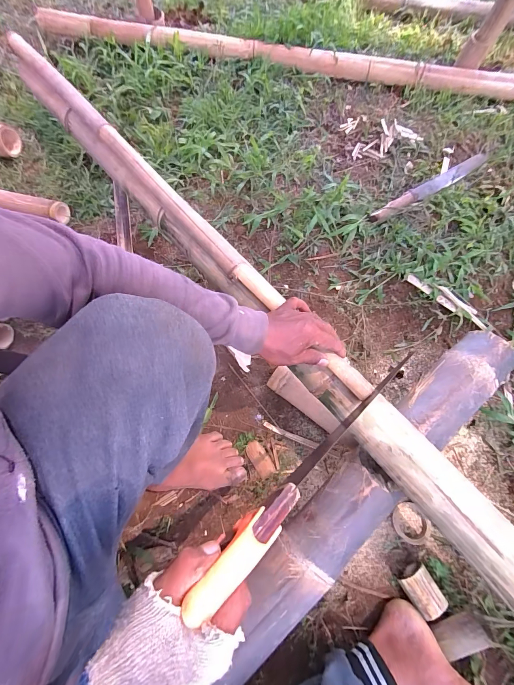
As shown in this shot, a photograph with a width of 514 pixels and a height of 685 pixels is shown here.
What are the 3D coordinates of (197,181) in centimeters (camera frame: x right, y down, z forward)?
(-17.0, -45.7, 88.1)

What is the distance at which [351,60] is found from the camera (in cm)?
103.7

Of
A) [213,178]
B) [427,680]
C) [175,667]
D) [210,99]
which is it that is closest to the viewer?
[175,667]

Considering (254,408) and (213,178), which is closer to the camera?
(254,408)

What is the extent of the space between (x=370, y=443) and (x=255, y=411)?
25.8cm

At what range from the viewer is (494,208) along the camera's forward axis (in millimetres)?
857

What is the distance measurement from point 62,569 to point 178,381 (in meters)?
0.21

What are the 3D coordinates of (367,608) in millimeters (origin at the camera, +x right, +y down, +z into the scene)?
(190, 456, 532)

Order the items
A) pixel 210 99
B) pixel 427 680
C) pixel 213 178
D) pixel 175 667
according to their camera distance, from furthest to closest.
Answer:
pixel 210 99, pixel 213 178, pixel 427 680, pixel 175 667

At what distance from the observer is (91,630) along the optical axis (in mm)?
320

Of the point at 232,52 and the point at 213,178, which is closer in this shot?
the point at 213,178

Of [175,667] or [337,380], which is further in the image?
[337,380]

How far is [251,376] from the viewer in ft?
2.22

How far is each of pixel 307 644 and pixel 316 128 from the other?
49.43 inches

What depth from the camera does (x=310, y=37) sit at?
104.6 cm

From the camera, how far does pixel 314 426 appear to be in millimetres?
648

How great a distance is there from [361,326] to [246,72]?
0.94 meters

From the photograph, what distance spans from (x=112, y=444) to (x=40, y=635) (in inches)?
6.50

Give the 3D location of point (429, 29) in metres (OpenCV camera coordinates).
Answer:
(0.699, -1.273, 1.260)

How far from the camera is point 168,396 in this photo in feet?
0.86

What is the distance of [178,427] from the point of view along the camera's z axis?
0.29 metres

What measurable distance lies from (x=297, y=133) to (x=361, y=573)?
3.641 ft

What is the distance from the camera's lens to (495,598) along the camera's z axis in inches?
21.06
